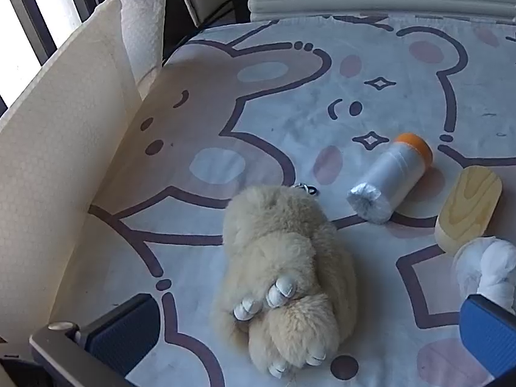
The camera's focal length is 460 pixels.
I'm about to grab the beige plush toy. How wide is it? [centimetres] ~10.0 centimetres
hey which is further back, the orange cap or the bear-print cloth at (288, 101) the bear-print cloth
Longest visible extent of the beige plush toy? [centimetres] ~14.8 centimetres
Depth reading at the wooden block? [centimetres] ~38.1 centimetres
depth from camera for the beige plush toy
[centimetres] ~31.0 centimetres
